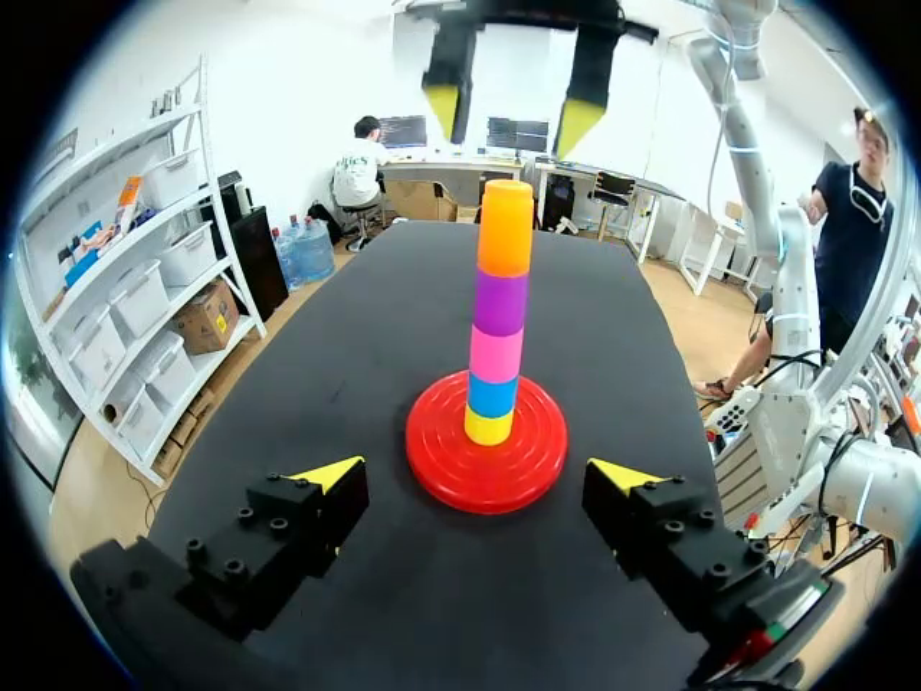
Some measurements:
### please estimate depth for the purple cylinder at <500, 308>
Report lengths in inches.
about 7.6 in

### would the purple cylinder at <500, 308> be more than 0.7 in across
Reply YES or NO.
YES

